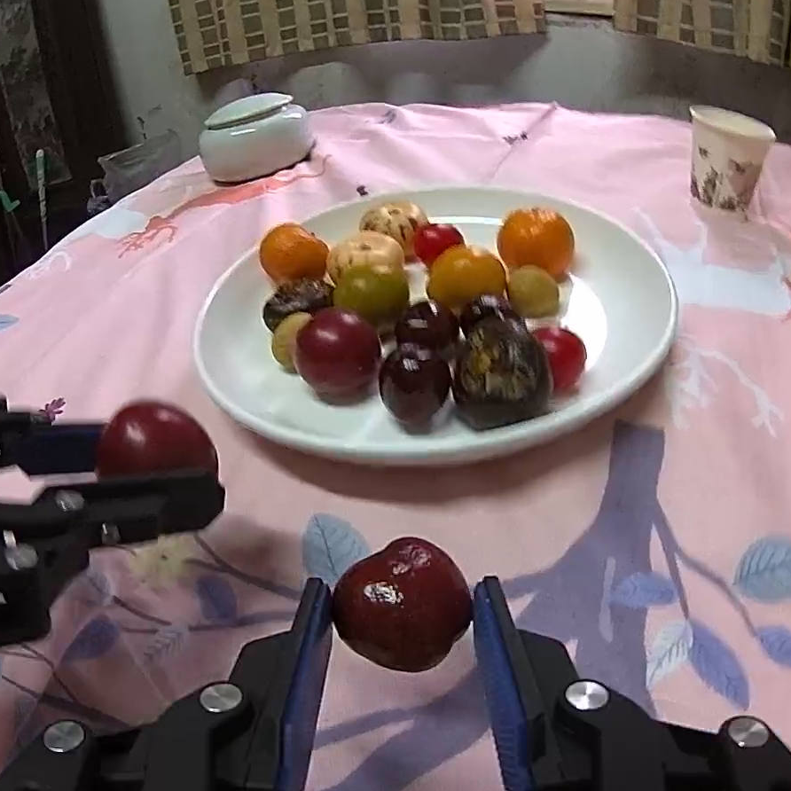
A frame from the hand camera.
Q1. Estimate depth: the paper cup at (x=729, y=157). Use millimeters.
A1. About 315 millimeters

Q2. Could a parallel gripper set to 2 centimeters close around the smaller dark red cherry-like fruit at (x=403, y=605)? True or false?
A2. False

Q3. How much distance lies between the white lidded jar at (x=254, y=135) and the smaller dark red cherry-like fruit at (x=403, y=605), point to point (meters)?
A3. About 0.578 meters

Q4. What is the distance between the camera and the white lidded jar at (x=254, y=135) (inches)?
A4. About 20.1 inches

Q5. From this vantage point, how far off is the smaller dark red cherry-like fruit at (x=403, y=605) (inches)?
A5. About 4.6 inches

